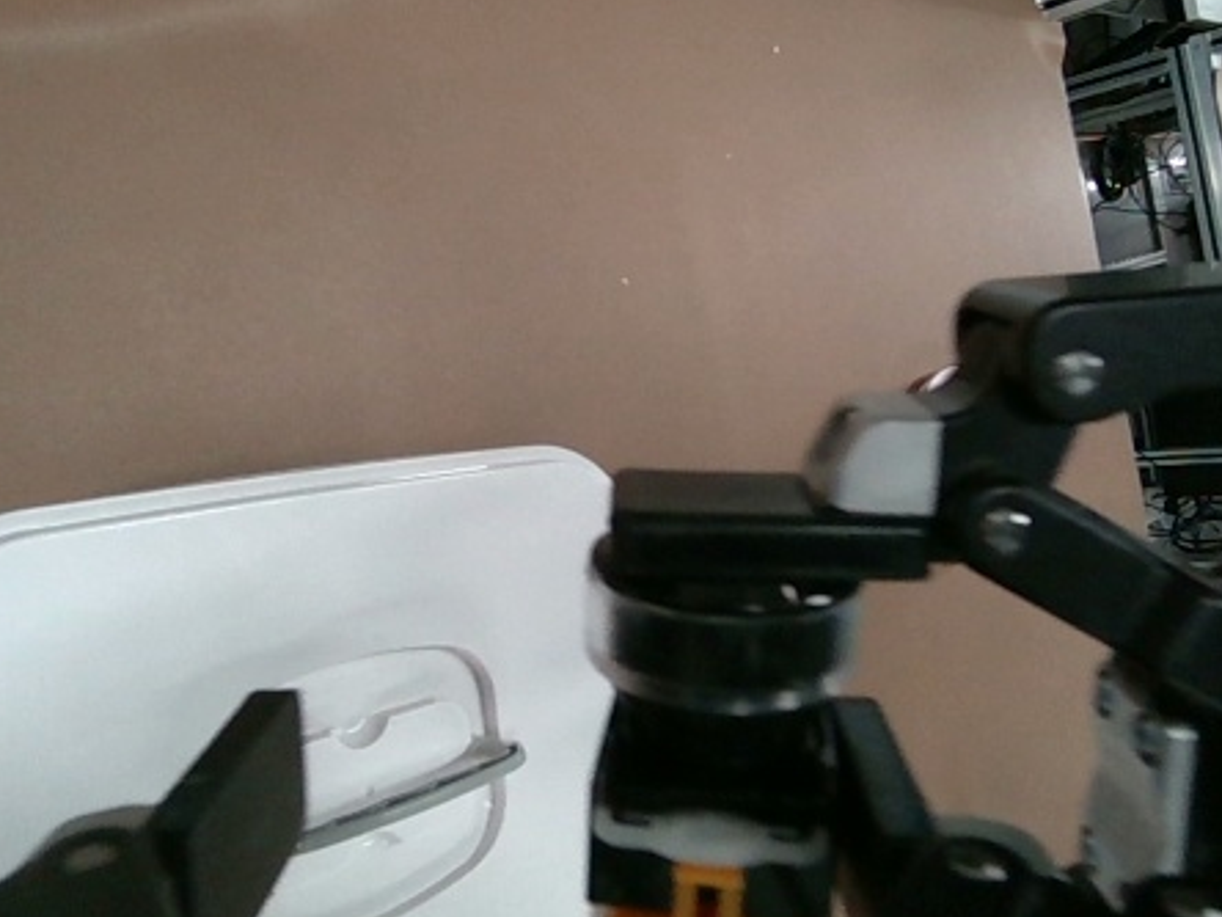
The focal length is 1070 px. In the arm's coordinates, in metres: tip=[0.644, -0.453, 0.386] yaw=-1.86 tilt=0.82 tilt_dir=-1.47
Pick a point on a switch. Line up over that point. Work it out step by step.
Switch: pixel (722, 780)
Spot straight below the gripper: (558, 767)
Offset right in the image ≈ 0.006 m
Offset up in the image ≈ 0.001 m
Image right, in the arm's axes = (cos(yaw), sin(yaw)) = (cos(-1.86), sin(-1.86)) = (-0.285, -0.958)
Image up, in the arm's axes = (-sin(yaw), cos(yaw)) = (0.958, -0.285)
Move = offset right · image right + offset up · image up = 0.006 · (-0.285, -0.958) + 0.001 · (0.958, -0.285) = (-0.001, -0.006) m
Goal = tip + move = (0.644, -0.453) + (-0.001, -0.006) = (0.643, -0.459) m
Length of the move = √((-0.001)² + (-0.006)²) = 0.006 m
Already lined up (within 0.02 m)? 0.006 < 0.02, so yes
